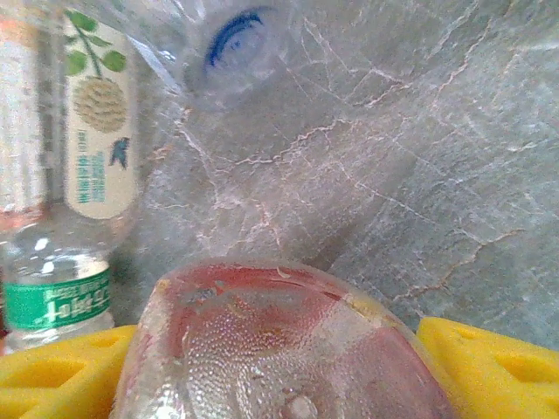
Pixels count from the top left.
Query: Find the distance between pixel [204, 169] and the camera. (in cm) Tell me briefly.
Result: 15.3 cm, roughly.
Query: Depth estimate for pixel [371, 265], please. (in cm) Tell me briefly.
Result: Maybe 12.8 cm.
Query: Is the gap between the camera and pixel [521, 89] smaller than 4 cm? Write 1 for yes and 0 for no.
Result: 0
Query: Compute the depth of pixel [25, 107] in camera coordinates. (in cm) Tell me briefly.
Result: Estimated at 12.0 cm.
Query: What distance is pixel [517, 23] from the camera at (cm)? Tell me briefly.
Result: Approximately 10.6 cm.
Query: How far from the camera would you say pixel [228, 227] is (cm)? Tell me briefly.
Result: Looks like 15.0 cm.
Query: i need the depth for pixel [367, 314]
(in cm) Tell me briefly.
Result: Depth: 7.1 cm.
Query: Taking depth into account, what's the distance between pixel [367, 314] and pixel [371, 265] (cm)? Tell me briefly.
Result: Roughly 6.0 cm in a straight line.
